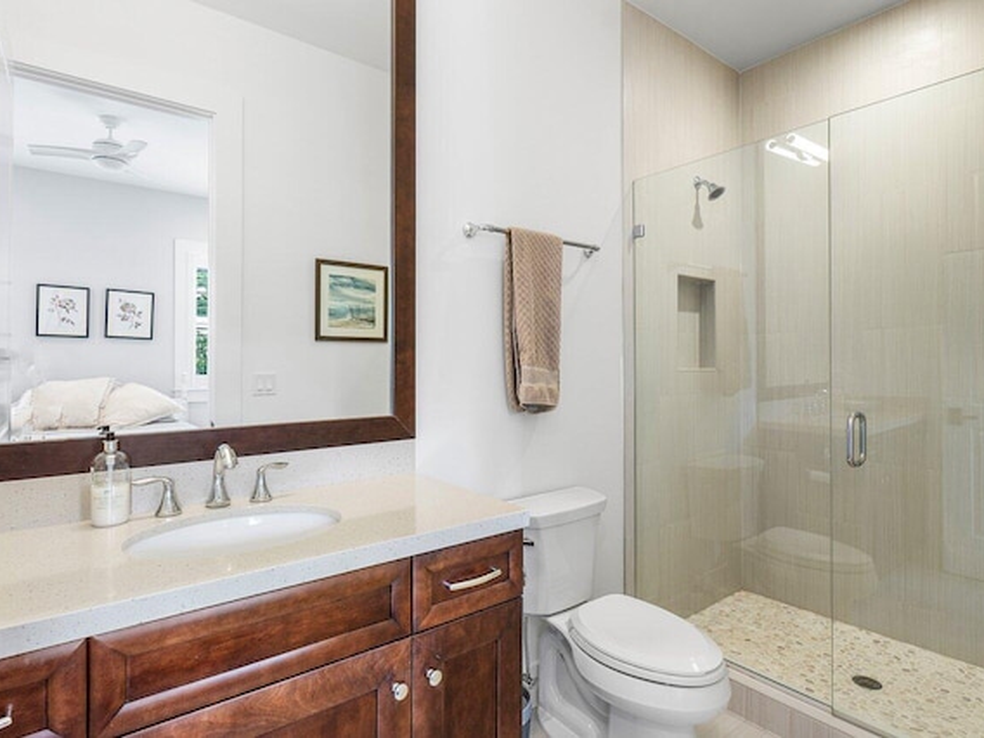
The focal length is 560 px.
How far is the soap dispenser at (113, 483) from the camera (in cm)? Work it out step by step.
Opposite edges: (108, 427), (108, 527)
Physical span ≈ 20.3 cm
Apparent span = 527 - 427 = 100 px
Depth = focal length · physical span / apparent span = 560 · 20.3 / 100 = 113.7 cm
